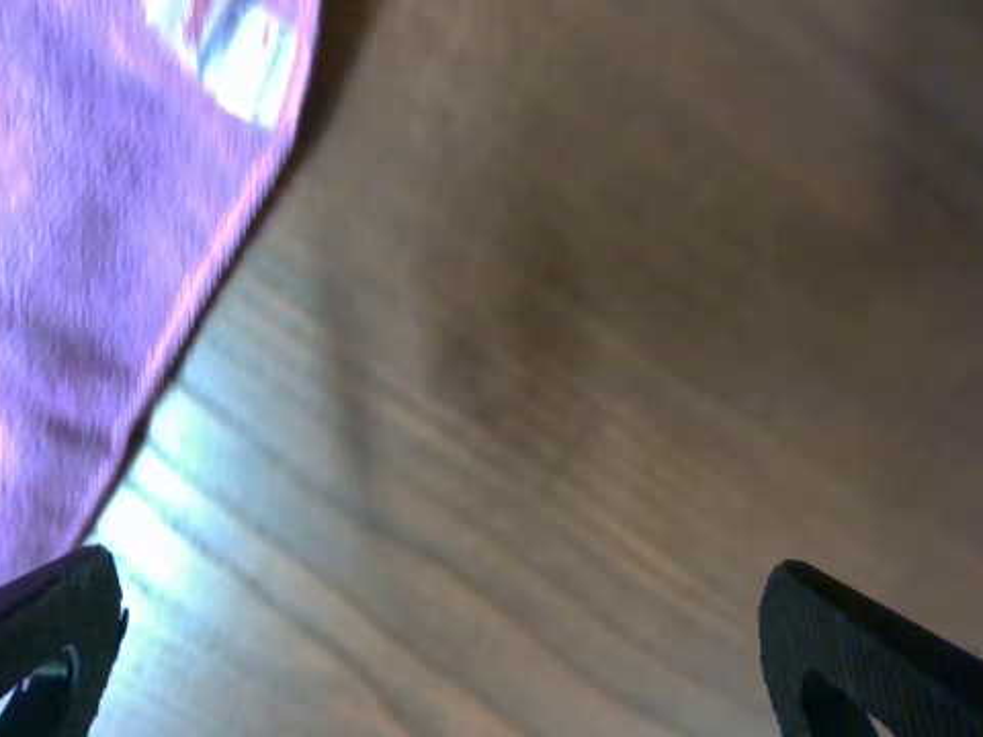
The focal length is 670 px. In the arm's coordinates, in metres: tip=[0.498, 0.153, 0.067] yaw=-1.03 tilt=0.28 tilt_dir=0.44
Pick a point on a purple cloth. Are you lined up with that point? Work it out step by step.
Purple cloth: at (29, 181)
Spot straight below the gripper: (430, 457)
Gap right in the picture ≈ -0.093 m
Gap up in the picture ≈ 0.068 m
Picture right, in the arm's axes = (cos(yaw), sin(yaw)) = (cos(-1.03), sin(-1.03)) = (0.515, -0.857)
Picture up, in the arm's axes = (-sin(yaw), cos(yaw)) = (0.857, 0.515)
Move = gap right * picture right + gap up * picture up = -0.093 * (0.515, -0.857) + 0.068 * (0.857, 0.515) = (0.010, 0.115) m
Target = tip + move = (0.498, 0.153) + (0.010, 0.115) = (0.508, 0.268) m
Distance to move = sqrt(0.010^2 + 0.115^2) = 0.115 m
Lined up (within 0.02 m)? 0.115 >= 0.02, so no
